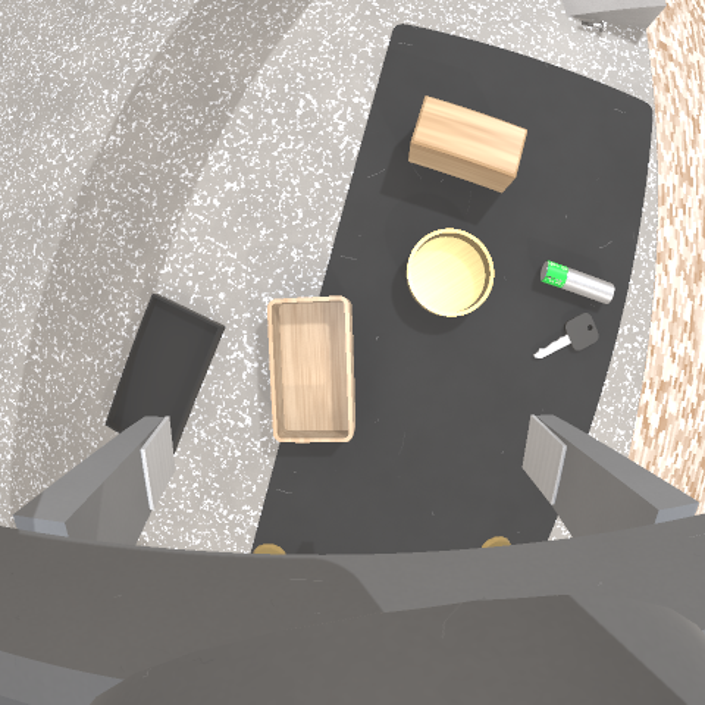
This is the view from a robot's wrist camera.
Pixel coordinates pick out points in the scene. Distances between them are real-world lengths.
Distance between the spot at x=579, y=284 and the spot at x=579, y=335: 1.4 inches
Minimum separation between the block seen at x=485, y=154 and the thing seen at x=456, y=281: 1.5 inches
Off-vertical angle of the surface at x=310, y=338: 90 degrees
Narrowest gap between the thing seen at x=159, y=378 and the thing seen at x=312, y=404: 1.4 inches
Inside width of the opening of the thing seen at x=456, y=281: 1.9 inches
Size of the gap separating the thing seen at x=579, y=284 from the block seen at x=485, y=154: 2.1 inches
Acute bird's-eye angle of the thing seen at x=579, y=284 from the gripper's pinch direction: 16 degrees
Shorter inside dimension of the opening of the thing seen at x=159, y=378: 2.1 inches
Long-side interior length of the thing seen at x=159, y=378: 4.0 inches
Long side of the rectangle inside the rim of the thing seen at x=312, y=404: 3.3 inches
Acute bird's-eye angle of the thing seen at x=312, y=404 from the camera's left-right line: 88 degrees
